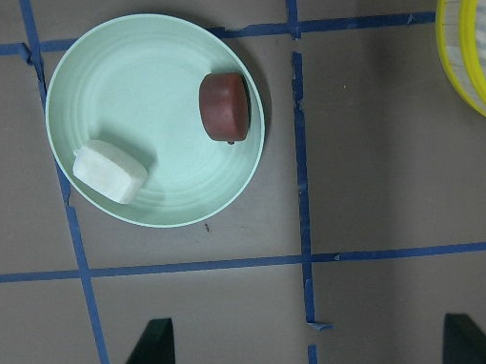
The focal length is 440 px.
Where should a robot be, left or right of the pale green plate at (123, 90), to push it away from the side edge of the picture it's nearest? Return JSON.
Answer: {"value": "left"}
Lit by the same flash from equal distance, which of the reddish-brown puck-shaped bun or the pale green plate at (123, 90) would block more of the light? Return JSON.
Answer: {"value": "the pale green plate"}
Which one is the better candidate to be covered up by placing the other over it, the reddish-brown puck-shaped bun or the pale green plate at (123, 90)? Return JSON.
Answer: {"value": "the reddish-brown puck-shaped bun"}
